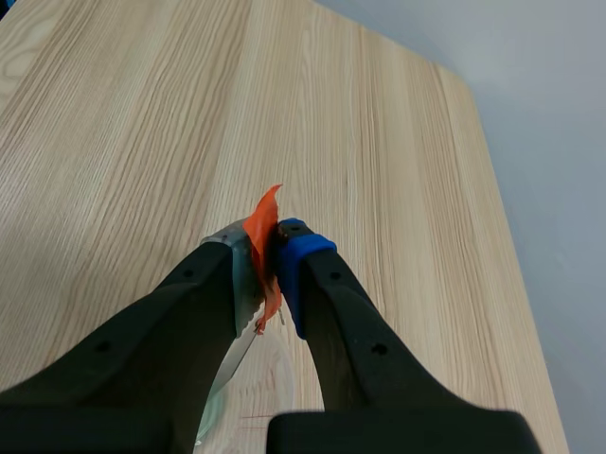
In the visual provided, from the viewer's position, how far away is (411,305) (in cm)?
36.8

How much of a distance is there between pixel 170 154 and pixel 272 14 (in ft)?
0.923

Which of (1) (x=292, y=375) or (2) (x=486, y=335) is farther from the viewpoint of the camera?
(2) (x=486, y=335)

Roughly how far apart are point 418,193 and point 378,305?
168 mm

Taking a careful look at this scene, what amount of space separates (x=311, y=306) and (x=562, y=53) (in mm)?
648

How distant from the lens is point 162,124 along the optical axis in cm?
34.1

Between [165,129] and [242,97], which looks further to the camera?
[242,97]

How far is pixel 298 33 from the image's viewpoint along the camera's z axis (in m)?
0.497

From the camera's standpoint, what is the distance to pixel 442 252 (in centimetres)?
42.3

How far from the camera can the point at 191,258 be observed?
97 millimetres

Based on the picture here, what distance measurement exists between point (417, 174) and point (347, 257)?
17.3 centimetres

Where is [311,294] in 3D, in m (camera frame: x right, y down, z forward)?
(0.001, 0.018, 0.095)

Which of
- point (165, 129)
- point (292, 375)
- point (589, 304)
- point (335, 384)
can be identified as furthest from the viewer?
point (589, 304)

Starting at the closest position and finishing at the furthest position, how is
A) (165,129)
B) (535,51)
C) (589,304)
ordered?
(165,129) < (535,51) < (589,304)

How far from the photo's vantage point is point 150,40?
38.1 centimetres

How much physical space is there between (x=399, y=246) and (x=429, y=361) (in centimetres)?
11.9

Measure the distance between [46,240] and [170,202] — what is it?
9.1 cm

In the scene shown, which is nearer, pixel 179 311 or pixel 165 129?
pixel 179 311

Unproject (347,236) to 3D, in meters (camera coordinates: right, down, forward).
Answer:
(0.040, 0.012, 0.375)

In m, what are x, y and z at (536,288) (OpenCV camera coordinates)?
(0.493, 0.139, 0.793)

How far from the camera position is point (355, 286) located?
8.9 centimetres

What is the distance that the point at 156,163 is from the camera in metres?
0.321

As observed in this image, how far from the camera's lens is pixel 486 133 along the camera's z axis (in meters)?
0.674
